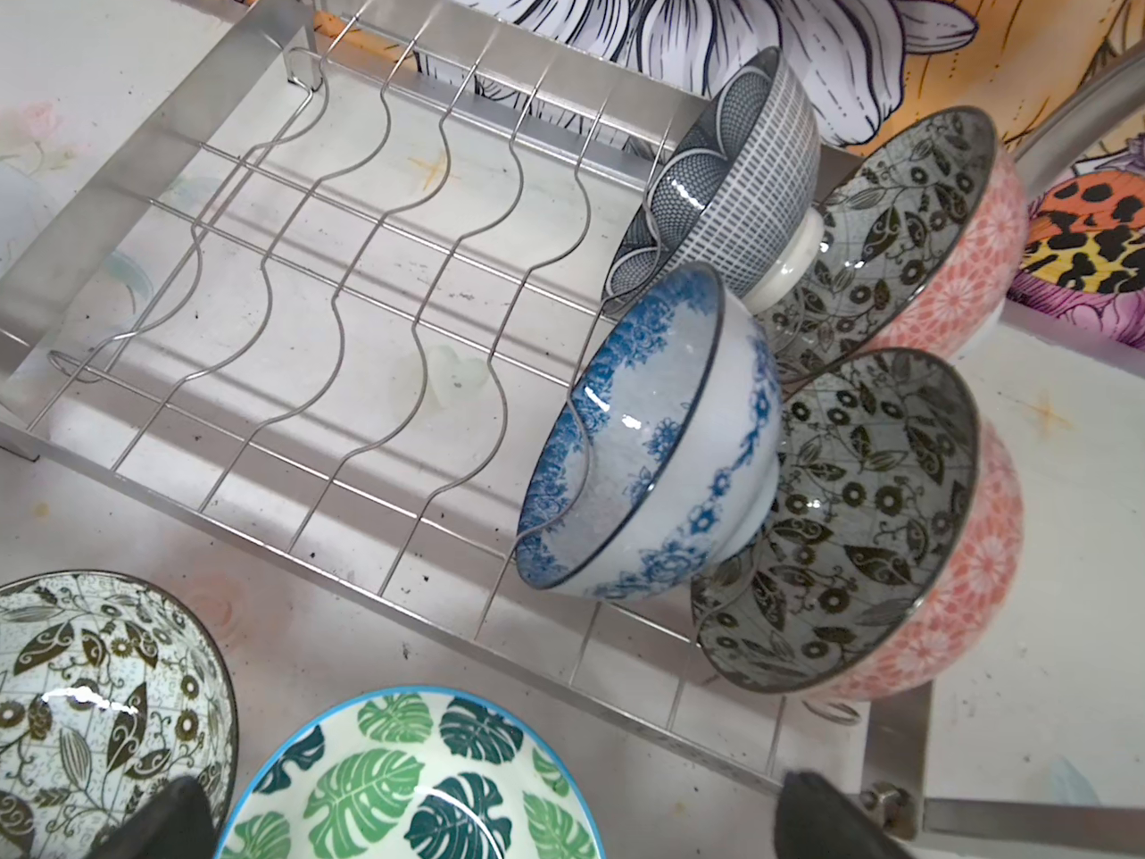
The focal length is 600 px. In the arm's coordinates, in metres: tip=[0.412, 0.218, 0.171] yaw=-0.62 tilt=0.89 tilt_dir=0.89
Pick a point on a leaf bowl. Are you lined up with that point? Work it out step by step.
Leaf bowl: at (413, 849)
Spot straight below the gripper: (460, 779)
Gap right in the picture ≈ -0.017 m
Gap up in the picture ≈ -0.022 m
Picture right, in the arm's axes = (cos(yaw), sin(yaw)) = (cos(-0.62), sin(-0.62)) = (0.814, -0.581)
Picture up, in the arm's axes = (-sin(yaw), cos(yaw)) = (0.581, 0.814)
Move = gap right × picture right + gap up × picture up = -0.017 × (0.814, -0.581) + (-0.022) × (0.581, 0.814) = (-0.027, -0.008) m
Goal = tip + move = (0.412, 0.218) + (-0.027, -0.008) = (0.385, 0.210) m
Distance to move = √((-0.027)² + (-0.008)²) = 0.028 m
Lined up (within 0.02 m)? 0.028 ≥ 0.02, so no
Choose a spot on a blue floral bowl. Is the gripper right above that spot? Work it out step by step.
Blue floral bowl: at (663, 477)
Spot straight below the gripper: (460, 779)
Gap right in the picture ≈ 0.048 m
Gap up in the picture ≈ 0.067 m
Picture right, in the arm's axes = (cos(yaw), sin(yaw)) = (cos(-0.62), sin(-0.62)) = (0.814, -0.581)
Picture up, in the arm's axes = (-sin(yaw), cos(yaw)) = (0.581, 0.814)
Move = gap right × picture right + gap up × picture up = 0.048 × (0.814, -0.581) + 0.067 × (0.581, 0.814) = (0.078, 0.027) m
Goal = tip + move = (0.412, 0.218) + (0.078, 0.027) = (0.490, 0.245) m
Distance to move = √(0.078² + 0.027²) = 0.083 m
Lined up (within 0.02 m)? 0.083 ≥ 0.02, so no
